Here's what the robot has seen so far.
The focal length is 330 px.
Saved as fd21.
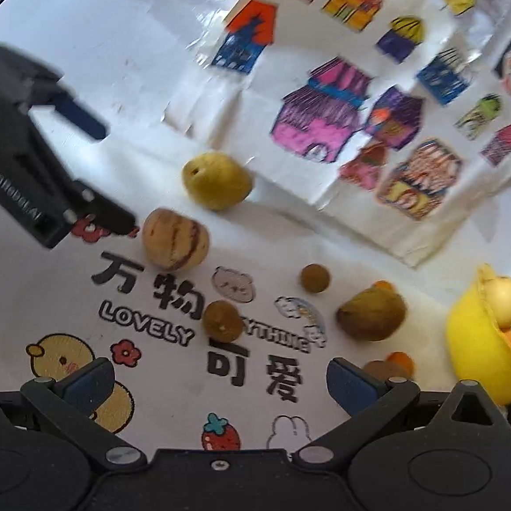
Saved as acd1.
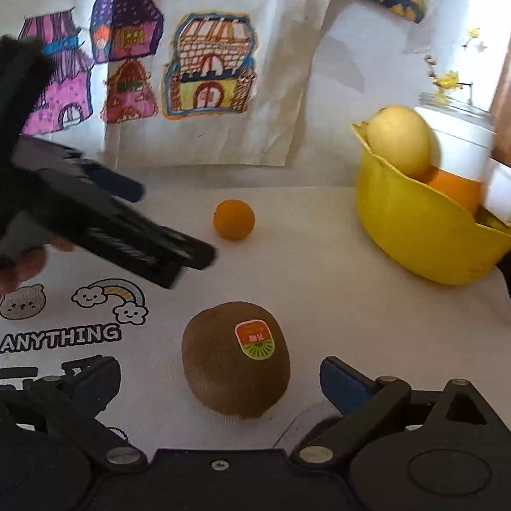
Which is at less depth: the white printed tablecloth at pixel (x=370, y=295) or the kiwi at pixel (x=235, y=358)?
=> The kiwi.
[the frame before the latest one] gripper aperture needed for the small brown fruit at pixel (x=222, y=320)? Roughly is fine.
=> 0.03 m.
